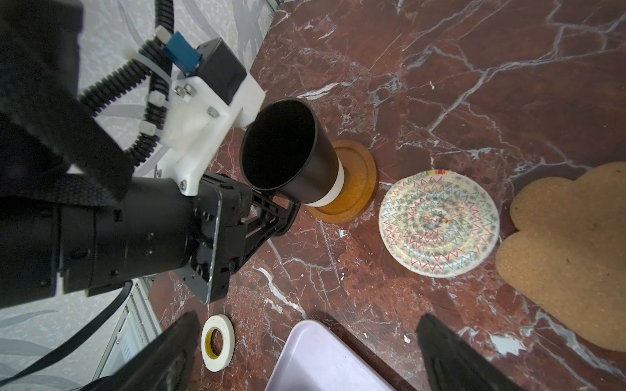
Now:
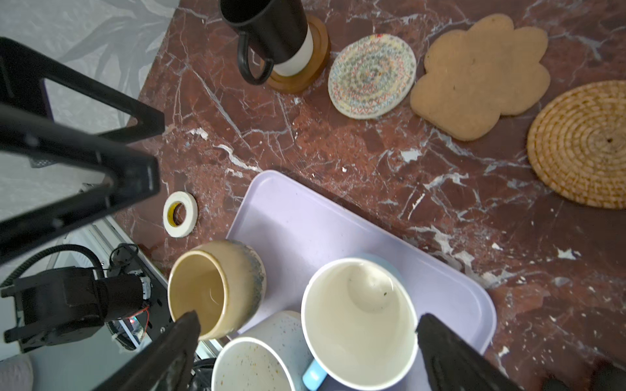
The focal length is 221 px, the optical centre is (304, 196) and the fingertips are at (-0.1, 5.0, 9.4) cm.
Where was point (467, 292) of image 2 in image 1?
out of view
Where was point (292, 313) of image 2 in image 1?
out of view
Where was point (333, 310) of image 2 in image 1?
out of view
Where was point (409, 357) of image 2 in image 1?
out of view
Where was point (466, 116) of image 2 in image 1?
[598, 310]
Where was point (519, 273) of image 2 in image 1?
out of view
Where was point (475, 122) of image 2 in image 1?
[619, 324]
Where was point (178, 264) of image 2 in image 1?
out of view
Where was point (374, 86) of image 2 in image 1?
[441, 236]
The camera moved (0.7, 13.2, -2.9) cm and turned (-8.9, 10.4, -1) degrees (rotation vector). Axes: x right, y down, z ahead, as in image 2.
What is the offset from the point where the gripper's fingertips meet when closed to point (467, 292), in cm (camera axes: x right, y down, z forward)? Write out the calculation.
Match in image 1: out of view, so can't triangulate
Depth by eye ≈ 21.7 cm
Right of the camera ≈ 16.1 cm
Down from the camera ≈ 8.8 cm
From the fingertips = (right, down, depth) - fingertips = (16.1, 8.8, 21.7) - (-0.1, 5.0, 9.4) = (16.2, 3.8, 12.3) cm
If I closed now, would that point be between the fingertips? no
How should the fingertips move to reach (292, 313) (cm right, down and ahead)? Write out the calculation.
Match in image 1: out of view, so can't triangulate
Depth by eye ≈ 25.9 cm
Right of the camera ≈ -1.4 cm
Down from the camera ≈ 12.8 cm
From the fingertips = (right, down, depth) - fingertips = (-1.4, 12.8, 25.9) - (-0.1, 5.0, 9.4) = (-1.3, 7.8, 16.5) cm
If I closed now, would that point be between the fingertips? no
